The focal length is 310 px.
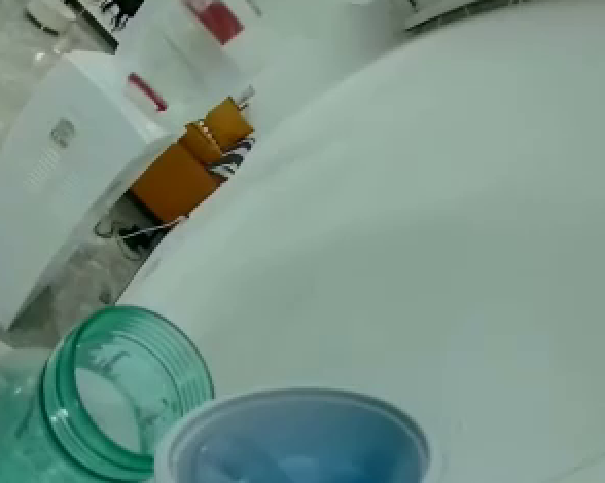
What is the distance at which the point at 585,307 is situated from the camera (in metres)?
0.128

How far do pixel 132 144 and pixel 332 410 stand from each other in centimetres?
71.1

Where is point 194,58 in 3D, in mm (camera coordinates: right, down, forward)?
(-216, -389, 618)

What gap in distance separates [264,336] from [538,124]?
14.76 inches

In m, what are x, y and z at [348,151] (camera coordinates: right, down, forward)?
(0.093, -0.187, 0.651)

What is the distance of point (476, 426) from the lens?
115 millimetres

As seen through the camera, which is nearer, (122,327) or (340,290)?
(122,327)

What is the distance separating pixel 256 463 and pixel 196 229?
43.91 inches

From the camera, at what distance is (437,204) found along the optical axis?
291mm

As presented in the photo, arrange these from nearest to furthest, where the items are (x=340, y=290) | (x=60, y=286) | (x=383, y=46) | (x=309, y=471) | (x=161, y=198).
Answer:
(x=309, y=471) → (x=340, y=290) → (x=60, y=286) → (x=161, y=198) → (x=383, y=46)

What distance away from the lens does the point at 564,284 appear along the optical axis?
5.76 inches

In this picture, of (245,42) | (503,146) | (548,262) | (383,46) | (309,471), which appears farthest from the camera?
(383,46)

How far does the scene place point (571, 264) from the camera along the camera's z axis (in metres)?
0.154

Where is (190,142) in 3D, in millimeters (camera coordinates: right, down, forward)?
(-636, -590, 1785)

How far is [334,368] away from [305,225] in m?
0.280

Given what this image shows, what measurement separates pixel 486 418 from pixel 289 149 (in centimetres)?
119.8

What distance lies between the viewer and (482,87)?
518 mm

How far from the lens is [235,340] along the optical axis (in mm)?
311

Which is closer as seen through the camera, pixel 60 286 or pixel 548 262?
pixel 548 262

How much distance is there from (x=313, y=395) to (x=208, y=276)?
49.7 cm

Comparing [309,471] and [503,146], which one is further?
[503,146]

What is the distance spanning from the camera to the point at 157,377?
4.55 inches

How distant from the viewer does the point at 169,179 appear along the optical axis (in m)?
1.785
